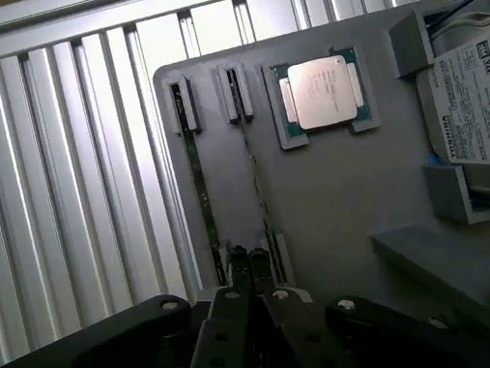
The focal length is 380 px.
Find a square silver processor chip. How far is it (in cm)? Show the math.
Pixel: (321, 89)
Endpoints: (314, 60), (330, 124)
Apparent span = sqrt((330 - 314)**2 + (124 - 60)**2) = 66 px
True span ~ 4.2 cm
Distance = focal length * true span / apparent span = 380 * 4.2 / 66 = 24.2 cm
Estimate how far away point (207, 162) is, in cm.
25.7
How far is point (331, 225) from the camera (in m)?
0.252
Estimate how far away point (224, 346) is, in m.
0.079
